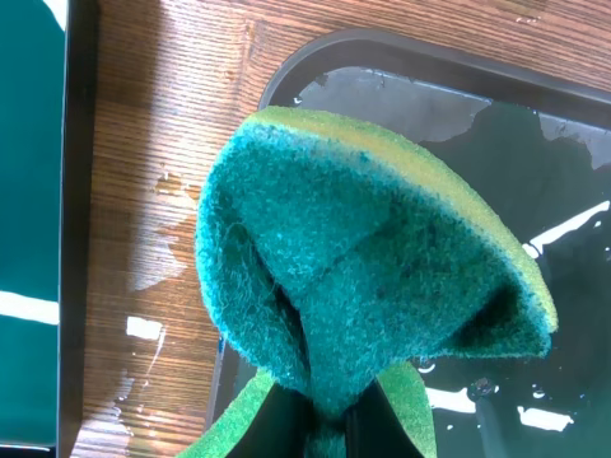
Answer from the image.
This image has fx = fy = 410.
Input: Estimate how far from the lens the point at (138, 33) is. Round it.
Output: 19 centimetres or so.
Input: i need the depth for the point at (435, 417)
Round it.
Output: Close to 26 centimetres.
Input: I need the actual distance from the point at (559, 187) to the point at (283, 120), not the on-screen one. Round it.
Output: My estimate is 20 centimetres.
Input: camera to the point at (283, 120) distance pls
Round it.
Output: 7 centimetres from the camera.
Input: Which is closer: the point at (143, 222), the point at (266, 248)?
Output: The point at (266, 248), it seems.
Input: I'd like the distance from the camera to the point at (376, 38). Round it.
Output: Roughly 18 centimetres from the viewpoint.
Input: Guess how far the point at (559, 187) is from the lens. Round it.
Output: Approximately 21 centimetres.
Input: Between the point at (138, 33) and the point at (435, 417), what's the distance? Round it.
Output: About 27 centimetres.
